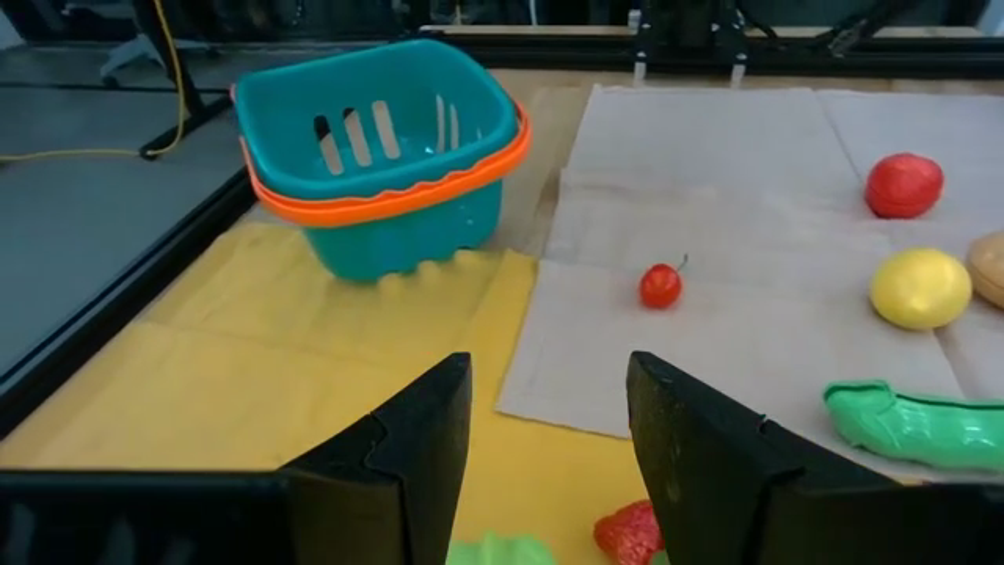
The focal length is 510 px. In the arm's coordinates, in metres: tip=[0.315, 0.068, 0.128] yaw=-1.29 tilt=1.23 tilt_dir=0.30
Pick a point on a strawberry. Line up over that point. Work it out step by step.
Strawberry: at (628, 534)
Going straight down, the gripper lands: below the image
Error right in the image ≈ 0.028 m
Error up in the image ≈ 0.016 m
Image right, in the arm's axes = (cos(yaw), sin(yaw)) = (cos(-1.29), sin(-1.29)) = (0.277, -0.961)
Image up, in the arm's axes = (-sin(yaw), cos(yaw)) = (0.961, 0.277)
Move = error right · image right + error up · image up = 0.028 · (0.277, -0.961) + 0.016 · (0.961, 0.277) = (0.023, -0.022) m
Goal = tip + move = (0.315, 0.068) + (0.023, -0.022) = (0.338, 0.046) m
Distance to move = √(0.023² + (-0.022)²) = 0.032 m
Already lined up (within 0.02 m)? 0.032 ≥ 0.02, so no
